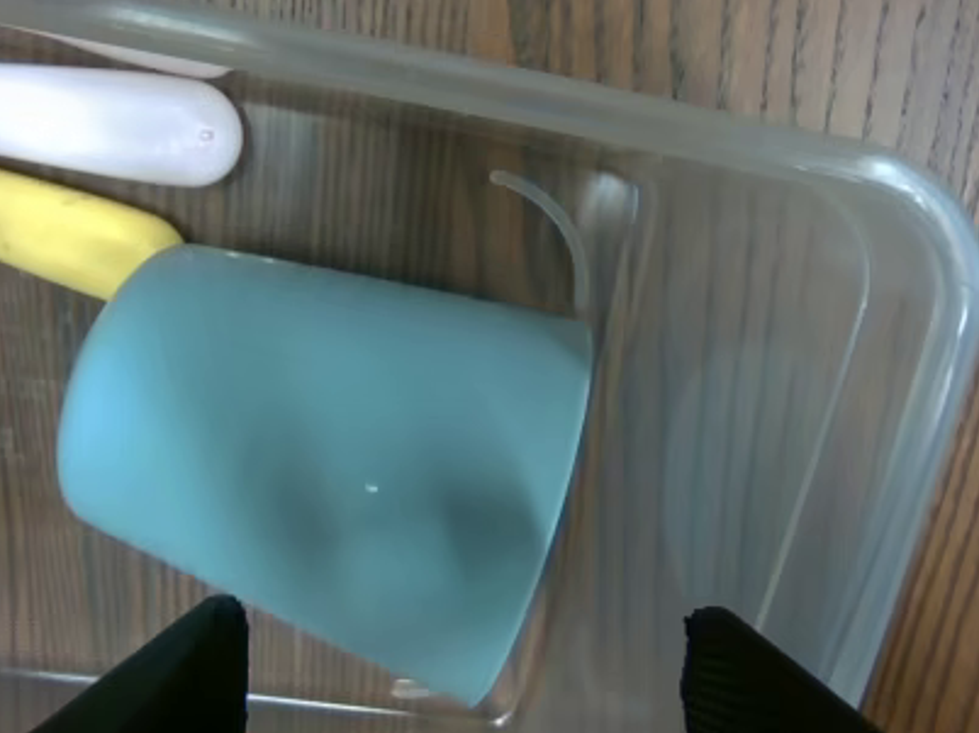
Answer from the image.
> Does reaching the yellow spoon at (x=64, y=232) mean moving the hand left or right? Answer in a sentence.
Measured against the claw, the yellow spoon at (x=64, y=232) lies left.
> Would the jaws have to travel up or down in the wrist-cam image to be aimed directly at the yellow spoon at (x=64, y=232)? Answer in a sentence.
To be aimed dead at the yellow spoon at (x=64, y=232), I should move in my camera view up.
